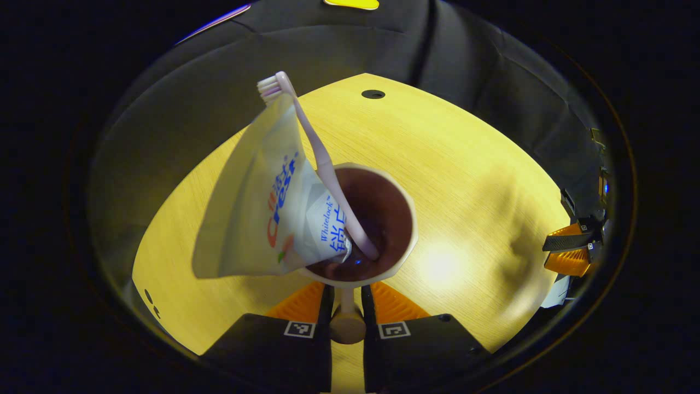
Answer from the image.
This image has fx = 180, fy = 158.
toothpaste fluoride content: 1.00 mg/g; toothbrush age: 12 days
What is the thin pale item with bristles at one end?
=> A toothbrush
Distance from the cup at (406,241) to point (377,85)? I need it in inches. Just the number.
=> 17.6
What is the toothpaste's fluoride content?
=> 1.00 mg/g
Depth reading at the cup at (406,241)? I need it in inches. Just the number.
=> 3.4
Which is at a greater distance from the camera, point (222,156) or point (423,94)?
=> point (423,94)
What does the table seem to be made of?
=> Light-colored wood
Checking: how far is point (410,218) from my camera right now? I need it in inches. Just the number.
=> 3.3
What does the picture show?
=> A gripper is at a cup holding a toothbrush and a tube of Crest toothpaste, above a light wooden table.
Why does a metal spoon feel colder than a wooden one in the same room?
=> Metal conducts heat away from your hand faster than wood does.
